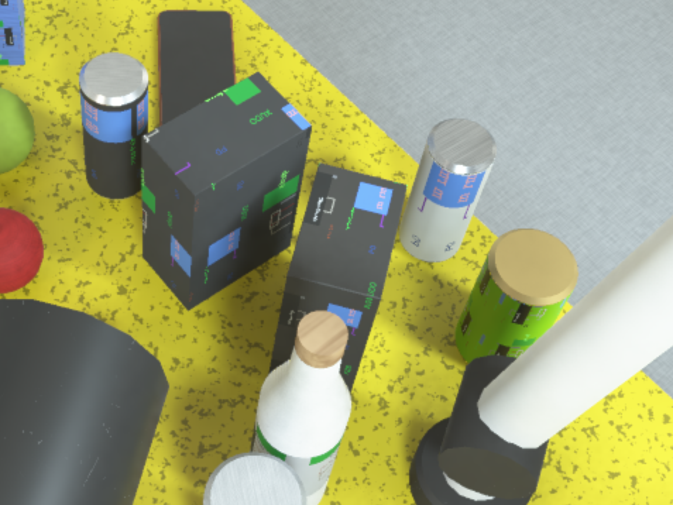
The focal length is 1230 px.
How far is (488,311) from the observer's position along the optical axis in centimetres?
92.4

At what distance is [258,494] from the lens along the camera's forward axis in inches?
30.82

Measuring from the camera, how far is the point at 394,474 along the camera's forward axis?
0.935 metres

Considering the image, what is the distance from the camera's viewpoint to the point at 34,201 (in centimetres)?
102.3

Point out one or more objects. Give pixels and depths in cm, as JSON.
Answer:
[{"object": "box", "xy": [222, 188], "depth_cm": 86.9}]

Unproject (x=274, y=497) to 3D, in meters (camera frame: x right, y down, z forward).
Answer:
(-0.039, 0.156, 0.783)

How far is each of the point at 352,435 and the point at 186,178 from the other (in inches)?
9.54

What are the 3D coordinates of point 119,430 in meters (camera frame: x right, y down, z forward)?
(-0.093, 0.077, 0.523)

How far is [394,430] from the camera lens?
954 millimetres

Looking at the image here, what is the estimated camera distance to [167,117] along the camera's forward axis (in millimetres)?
1078

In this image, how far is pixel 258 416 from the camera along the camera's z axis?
0.811 metres

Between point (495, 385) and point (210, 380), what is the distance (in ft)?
0.825

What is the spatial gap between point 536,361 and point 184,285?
12.65 inches

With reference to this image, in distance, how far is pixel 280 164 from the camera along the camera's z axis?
2.968ft
